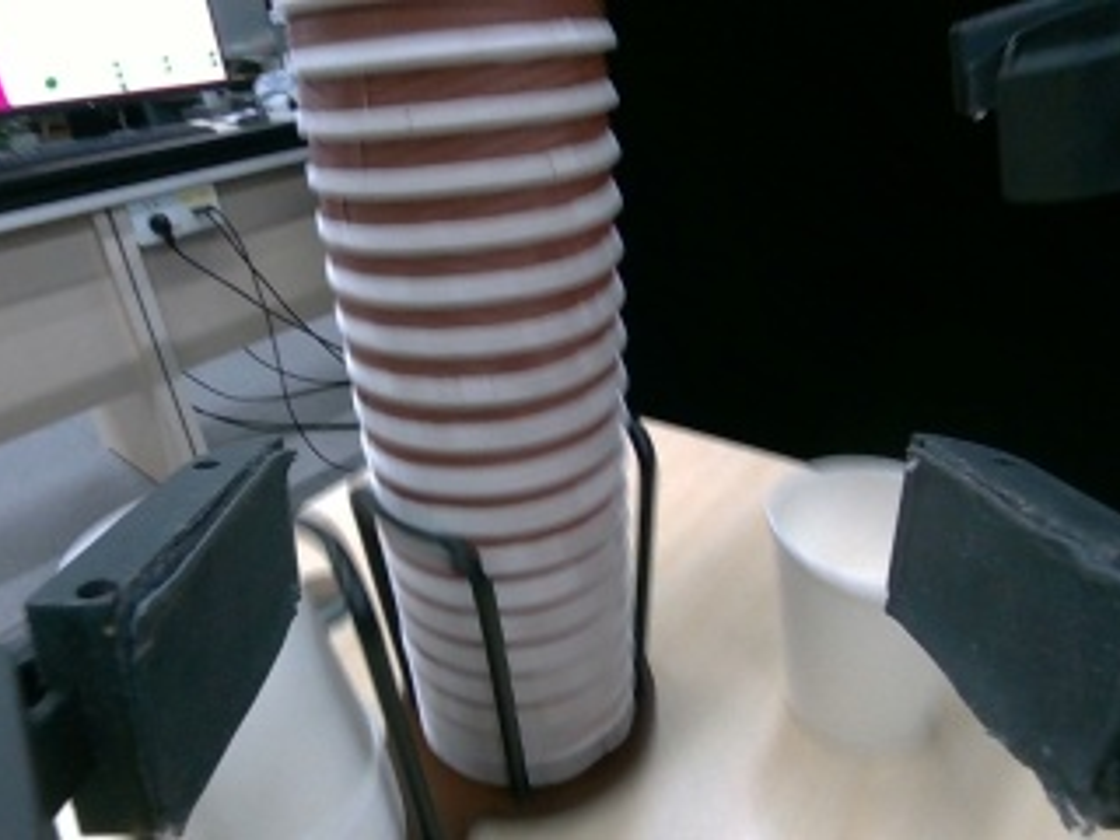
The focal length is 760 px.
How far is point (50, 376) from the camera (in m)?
1.392
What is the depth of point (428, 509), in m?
0.226
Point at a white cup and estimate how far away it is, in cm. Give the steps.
Pixel: (862, 677)
Endpoints: (843, 455), (871, 751)
Size in the image = sqrt((871 - 843)**2 + (751 - 455)**2) = 297 px
Actual size ~ 11.2 cm
Depth = focal length * actual size / size in the image = 760 * 11.2 / 297 = 28.7 cm
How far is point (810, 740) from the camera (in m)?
0.294
